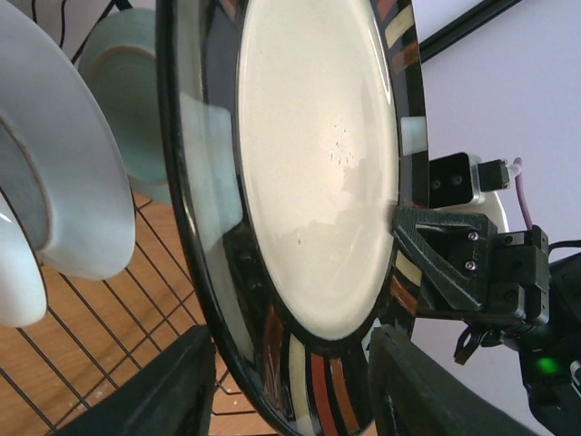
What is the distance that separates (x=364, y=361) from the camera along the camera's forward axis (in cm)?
15.0

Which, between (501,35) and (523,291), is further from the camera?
(501,35)

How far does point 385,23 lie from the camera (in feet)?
0.63

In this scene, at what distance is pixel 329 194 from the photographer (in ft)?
0.50

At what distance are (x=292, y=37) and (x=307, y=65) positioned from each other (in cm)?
1.3

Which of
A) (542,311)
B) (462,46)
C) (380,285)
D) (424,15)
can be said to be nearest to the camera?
(380,285)

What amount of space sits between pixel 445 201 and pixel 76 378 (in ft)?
1.18

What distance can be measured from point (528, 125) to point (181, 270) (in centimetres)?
63.9

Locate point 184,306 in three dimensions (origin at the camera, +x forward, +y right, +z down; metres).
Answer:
(0.431, -0.125, 0.106)

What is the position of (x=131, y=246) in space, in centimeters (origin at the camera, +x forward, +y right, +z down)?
(24.6, -10.9, 1.9)

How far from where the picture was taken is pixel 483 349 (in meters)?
0.71

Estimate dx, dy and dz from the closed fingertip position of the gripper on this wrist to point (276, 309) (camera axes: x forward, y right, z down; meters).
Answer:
(0.003, -0.004, -0.010)

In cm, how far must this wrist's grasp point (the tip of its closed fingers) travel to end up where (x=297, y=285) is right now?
2.8

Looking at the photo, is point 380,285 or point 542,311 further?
point 542,311

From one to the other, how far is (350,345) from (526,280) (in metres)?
0.14

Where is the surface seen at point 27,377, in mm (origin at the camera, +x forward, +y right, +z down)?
(296, -219, 133)

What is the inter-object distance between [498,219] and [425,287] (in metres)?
0.09

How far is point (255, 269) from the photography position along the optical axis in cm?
8.8

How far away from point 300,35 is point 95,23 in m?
0.34

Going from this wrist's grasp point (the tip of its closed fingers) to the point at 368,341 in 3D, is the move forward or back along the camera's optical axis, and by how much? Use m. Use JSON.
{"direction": "forward", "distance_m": 0.065}

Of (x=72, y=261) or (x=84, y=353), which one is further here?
(x=84, y=353)

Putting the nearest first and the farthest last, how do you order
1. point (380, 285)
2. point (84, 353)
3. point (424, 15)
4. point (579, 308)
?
point (380, 285), point (579, 308), point (84, 353), point (424, 15)

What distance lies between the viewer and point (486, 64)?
2.149 ft

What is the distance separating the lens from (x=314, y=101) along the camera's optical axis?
136mm

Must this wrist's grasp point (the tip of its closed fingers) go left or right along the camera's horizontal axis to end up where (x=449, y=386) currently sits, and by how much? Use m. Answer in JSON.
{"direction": "right", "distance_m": 0.026}

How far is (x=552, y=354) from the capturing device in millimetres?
282

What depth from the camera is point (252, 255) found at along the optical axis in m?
0.09
